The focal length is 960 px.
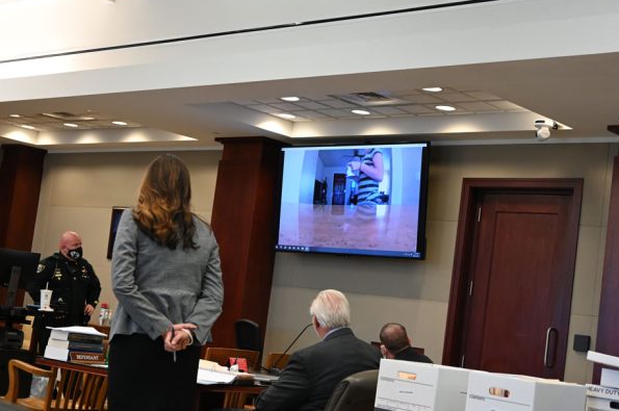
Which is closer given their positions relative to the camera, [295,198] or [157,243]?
[157,243]

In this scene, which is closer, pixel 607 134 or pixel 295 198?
pixel 607 134

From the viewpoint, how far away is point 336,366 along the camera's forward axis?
4.51 m

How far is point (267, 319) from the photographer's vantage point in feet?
33.4

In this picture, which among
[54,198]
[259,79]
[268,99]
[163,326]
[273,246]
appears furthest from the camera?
[54,198]

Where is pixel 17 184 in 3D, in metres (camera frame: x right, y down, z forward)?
(-3.94, -0.28, 12.94)

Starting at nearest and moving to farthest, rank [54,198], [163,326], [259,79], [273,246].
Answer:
[163,326] < [259,79] < [273,246] < [54,198]

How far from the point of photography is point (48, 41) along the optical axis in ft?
30.2

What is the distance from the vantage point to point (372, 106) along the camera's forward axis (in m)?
8.63

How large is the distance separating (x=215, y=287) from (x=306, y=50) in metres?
3.44

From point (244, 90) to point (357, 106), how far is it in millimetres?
1461

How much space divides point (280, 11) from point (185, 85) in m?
1.02

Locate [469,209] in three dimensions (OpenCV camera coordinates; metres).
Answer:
(1.48, 0.04, 8.87)

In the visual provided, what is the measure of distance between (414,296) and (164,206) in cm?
560

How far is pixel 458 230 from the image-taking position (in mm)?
8849

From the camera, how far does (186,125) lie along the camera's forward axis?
9.67m

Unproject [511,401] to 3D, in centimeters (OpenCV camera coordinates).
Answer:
(73, 71, 347)

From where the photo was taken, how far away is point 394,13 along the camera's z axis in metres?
6.57

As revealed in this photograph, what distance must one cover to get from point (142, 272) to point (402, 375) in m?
1.10

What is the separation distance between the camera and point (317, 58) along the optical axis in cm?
693

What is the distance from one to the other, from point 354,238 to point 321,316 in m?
4.59

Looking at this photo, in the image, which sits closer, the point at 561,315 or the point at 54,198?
the point at 561,315

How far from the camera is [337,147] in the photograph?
940 centimetres
